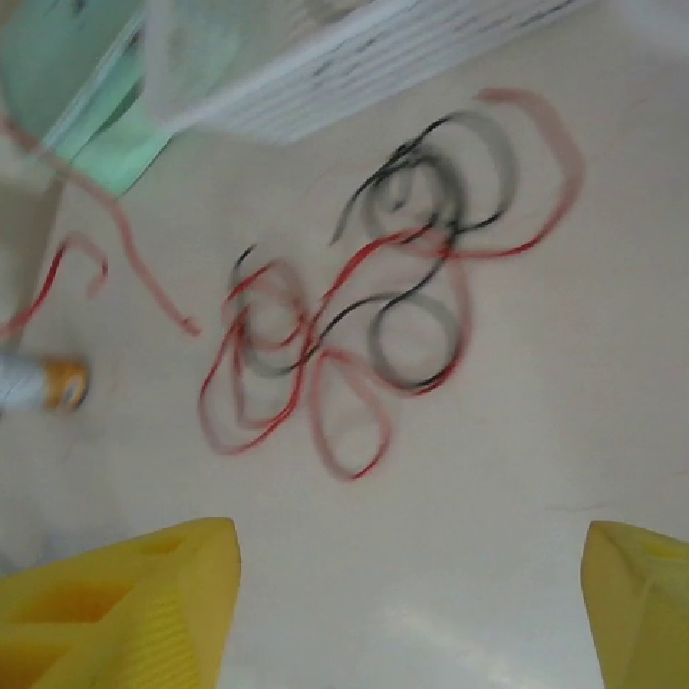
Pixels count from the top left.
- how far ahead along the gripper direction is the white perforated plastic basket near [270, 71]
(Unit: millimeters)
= 285
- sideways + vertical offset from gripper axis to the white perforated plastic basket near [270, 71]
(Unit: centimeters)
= 8.0 to the left and 6.8 up
